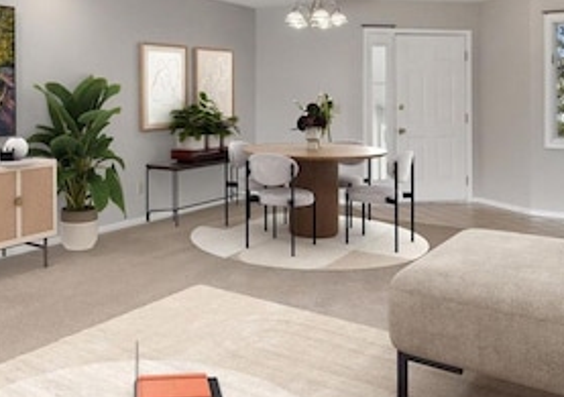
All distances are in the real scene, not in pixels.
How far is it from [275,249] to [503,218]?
278 cm

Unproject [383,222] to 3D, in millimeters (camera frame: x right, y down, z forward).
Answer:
(940, 200, 6252)

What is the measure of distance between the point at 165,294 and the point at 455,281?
6.36 ft

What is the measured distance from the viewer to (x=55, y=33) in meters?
4.73

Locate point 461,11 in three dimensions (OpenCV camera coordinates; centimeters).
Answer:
(202, -218, 718)

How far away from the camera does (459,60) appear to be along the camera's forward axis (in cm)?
725

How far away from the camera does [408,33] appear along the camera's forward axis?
7092mm

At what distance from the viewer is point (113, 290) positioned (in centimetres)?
392

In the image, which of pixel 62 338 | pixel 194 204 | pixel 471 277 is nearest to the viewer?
pixel 471 277

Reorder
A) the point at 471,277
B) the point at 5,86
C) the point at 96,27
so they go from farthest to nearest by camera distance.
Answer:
1. the point at 96,27
2. the point at 5,86
3. the point at 471,277

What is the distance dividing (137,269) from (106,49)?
83.9 inches

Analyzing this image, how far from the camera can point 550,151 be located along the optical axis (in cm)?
678

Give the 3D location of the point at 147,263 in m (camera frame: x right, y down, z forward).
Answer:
(-1.02, 0.47, 4.53)

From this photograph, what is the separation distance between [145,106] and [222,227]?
1.37 meters

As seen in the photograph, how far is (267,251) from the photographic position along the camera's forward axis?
4.97 meters

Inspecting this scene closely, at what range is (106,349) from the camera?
9.61 feet

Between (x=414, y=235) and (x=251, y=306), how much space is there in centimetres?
235

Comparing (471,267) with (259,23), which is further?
(259,23)

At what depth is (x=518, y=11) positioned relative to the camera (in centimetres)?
677

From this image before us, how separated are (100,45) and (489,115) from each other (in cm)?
443

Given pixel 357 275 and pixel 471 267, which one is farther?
pixel 357 275

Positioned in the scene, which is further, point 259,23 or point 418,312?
point 259,23

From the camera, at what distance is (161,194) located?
6.15m
